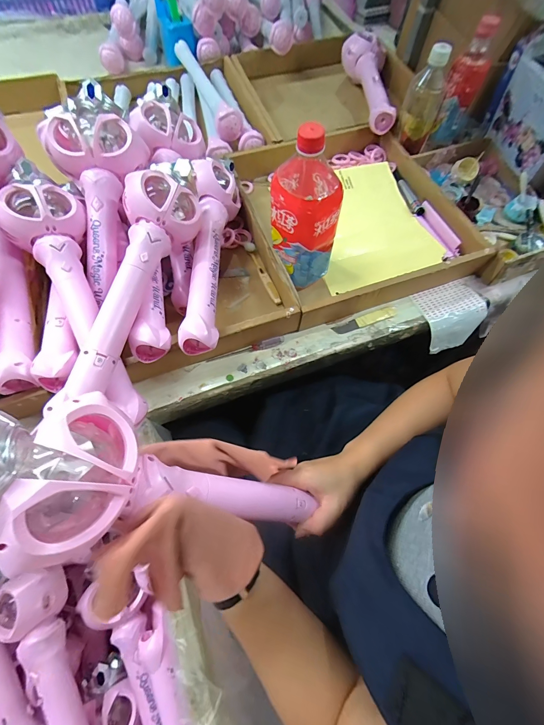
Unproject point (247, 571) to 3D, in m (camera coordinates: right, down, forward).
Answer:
(-0.021, 0.182, 0.263)

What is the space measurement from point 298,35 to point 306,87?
173 millimetres

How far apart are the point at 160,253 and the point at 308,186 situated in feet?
0.76

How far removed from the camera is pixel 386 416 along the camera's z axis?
16.49 inches

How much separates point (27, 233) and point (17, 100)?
0.57m

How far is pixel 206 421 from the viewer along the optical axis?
1.715 ft

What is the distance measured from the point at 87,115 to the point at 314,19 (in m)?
0.85

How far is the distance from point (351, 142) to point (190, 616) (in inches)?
33.31

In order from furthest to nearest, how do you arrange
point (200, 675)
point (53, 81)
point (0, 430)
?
point (53, 81), point (200, 675), point (0, 430)

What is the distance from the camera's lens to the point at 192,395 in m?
0.43

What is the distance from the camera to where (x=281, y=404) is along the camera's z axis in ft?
1.81

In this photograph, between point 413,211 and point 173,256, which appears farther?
point 413,211

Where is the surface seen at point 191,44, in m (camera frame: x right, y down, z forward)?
(-0.181, -0.714, 0.680)

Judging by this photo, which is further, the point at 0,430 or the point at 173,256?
the point at 173,256

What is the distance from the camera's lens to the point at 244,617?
26.7 cm

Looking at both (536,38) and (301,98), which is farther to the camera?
(301,98)

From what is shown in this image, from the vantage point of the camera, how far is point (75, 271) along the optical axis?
0.39 metres

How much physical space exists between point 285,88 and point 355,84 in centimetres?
18.6

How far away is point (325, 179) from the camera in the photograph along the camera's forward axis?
408 mm

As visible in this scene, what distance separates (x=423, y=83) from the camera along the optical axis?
569mm

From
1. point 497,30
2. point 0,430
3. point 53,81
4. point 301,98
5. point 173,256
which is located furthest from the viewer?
point 301,98

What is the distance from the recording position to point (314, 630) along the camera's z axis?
0.29m

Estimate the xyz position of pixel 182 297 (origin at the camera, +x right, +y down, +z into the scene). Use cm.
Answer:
(-13.0, -9.6, 44.3)
